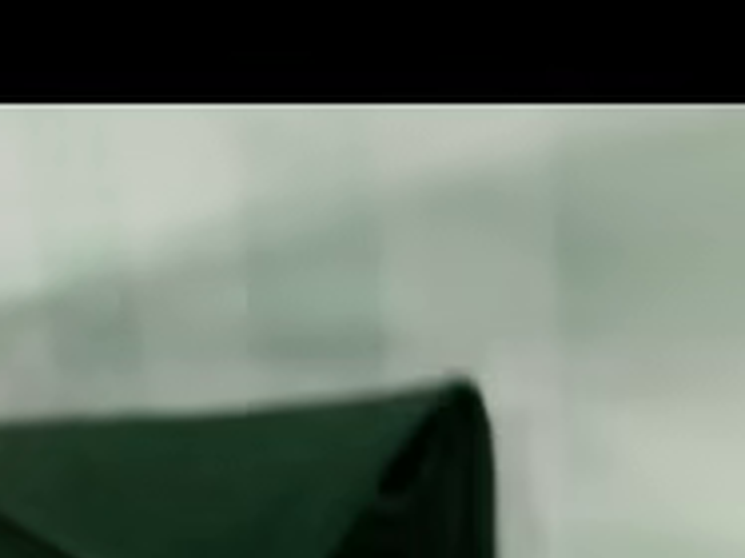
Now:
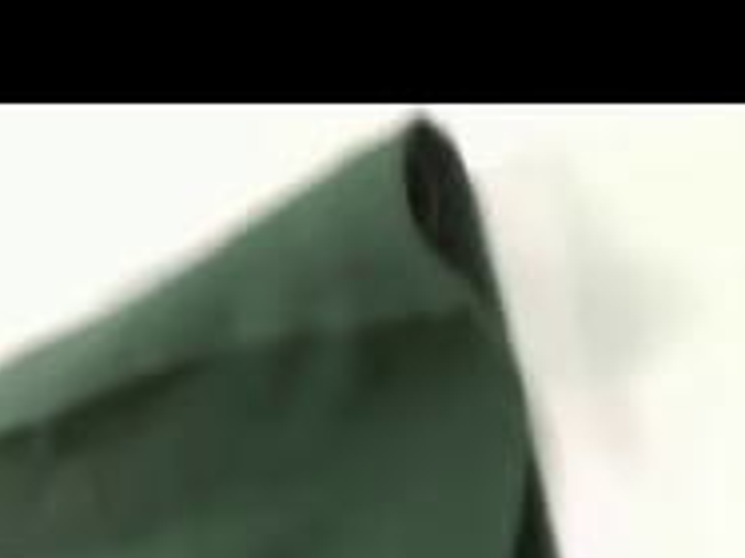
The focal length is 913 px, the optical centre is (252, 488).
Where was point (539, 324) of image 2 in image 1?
out of view
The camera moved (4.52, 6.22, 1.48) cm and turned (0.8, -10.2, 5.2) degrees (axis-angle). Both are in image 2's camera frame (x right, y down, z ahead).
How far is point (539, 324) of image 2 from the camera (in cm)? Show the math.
Match in image 1: out of view, so can't triangulate
Depth by eye ~ 18.5 cm
